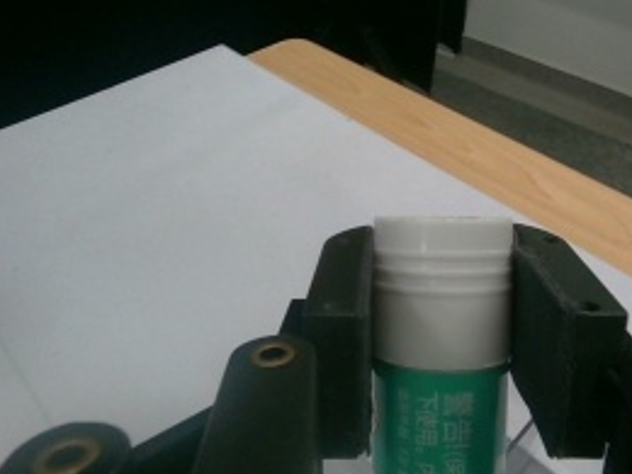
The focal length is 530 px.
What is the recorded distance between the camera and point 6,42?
0.878 metres

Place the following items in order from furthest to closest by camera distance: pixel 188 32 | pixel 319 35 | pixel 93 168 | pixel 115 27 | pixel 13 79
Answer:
pixel 319 35 > pixel 188 32 > pixel 115 27 > pixel 13 79 > pixel 93 168

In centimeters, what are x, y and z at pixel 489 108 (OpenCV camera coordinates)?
(57.2, -42.4, 167.8)

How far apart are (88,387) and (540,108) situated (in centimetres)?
168.3

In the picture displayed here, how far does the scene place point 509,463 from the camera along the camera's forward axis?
24.1 centimetres

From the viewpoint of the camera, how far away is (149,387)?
29.5cm

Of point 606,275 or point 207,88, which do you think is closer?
point 606,275

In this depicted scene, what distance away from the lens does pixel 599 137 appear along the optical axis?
1524mm

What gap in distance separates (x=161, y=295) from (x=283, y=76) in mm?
313

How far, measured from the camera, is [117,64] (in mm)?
1030

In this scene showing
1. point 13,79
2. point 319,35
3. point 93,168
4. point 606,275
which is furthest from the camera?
point 319,35

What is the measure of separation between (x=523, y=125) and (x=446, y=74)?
38.1cm

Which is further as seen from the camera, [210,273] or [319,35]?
[319,35]

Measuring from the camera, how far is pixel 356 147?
43.5 cm

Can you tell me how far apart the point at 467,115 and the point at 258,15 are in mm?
744

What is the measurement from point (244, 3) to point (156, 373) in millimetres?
1092

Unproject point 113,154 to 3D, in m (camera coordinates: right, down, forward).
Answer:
(-0.160, -0.066, 0.450)

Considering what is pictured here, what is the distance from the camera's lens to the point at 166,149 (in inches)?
17.73

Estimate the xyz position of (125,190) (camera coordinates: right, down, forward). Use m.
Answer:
(-0.139, -0.034, 0.415)

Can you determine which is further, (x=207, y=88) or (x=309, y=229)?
(x=207, y=88)

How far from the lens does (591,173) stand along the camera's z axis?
1.411m

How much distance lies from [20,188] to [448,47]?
1803 mm

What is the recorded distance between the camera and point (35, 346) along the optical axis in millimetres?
322
